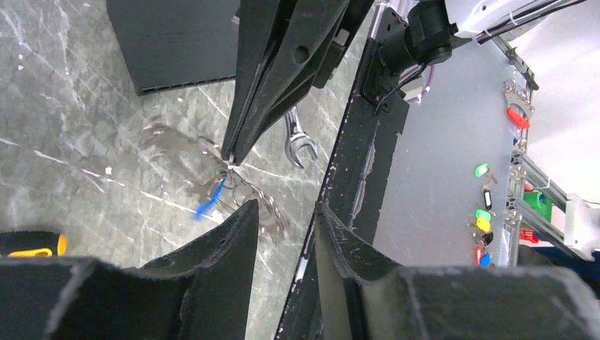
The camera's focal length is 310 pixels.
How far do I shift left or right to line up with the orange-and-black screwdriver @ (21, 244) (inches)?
left by 9.0 inches

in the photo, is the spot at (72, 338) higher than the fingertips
no

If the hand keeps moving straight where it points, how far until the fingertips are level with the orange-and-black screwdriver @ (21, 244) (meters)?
approximately 0.031 meters

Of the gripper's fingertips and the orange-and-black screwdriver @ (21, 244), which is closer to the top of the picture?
the gripper's fingertips

